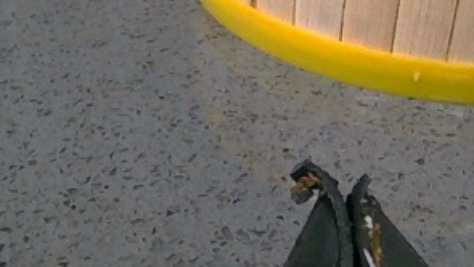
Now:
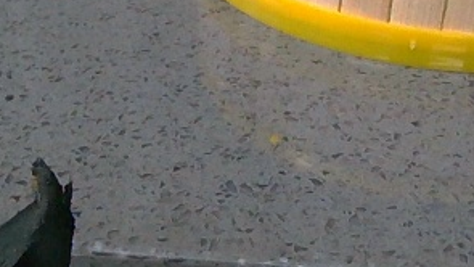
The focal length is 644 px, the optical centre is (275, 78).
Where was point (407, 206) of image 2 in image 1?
hidden
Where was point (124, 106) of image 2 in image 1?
[115, 143]
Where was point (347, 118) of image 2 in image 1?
[349, 155]
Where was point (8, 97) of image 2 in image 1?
out of view
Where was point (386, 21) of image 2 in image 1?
[389, 52]
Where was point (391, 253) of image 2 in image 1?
out of view
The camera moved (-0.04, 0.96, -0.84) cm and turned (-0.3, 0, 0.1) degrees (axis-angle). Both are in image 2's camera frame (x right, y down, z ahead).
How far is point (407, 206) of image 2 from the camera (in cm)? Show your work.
Match in image 1: hidden, so can't triangulate
Estimated depth ~ 16.8 cm
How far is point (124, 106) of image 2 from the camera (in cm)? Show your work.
Match in image 1: (115, 143)
Lens distortion: small
Without the rotation = (115, 143) rotated by (0.3, 0, -0.1) degrees = (115, 140)
Parallax in y = 140 - 106 = 34 px
Pixels from centre = 140 - 78 = 62 px
Depth = (focal length * move down - pixels from centre * move ahead) / parallax = (644 * 0.96 - 62 * (-0.84)) / 34 = (618.24 - (-52.08)) / 34 = 670.32 / 34 = 19.7 cm
